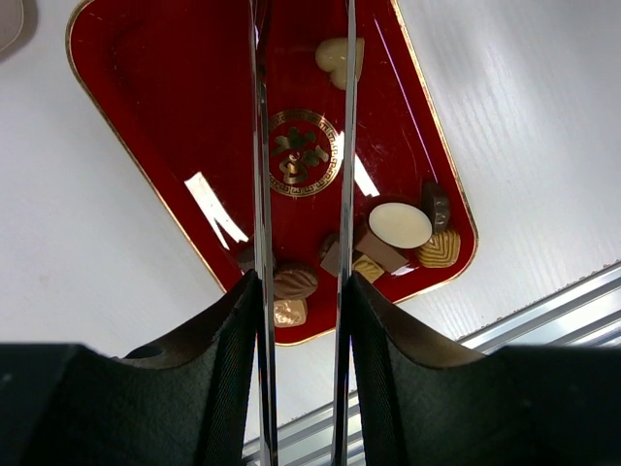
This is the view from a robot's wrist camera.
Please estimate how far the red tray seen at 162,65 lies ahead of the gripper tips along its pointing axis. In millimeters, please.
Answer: It's 132 mm.
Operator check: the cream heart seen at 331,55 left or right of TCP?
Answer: Right, no doubt.
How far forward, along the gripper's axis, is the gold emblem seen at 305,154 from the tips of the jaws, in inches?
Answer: Still 4 in.
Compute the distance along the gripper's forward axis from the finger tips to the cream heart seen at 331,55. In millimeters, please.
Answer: The cream heart seen at 331,55: 126 mm.
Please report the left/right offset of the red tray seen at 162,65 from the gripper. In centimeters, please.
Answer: Around 8 cm left.
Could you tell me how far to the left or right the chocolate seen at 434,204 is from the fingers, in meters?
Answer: Looks like 0.08 m right.
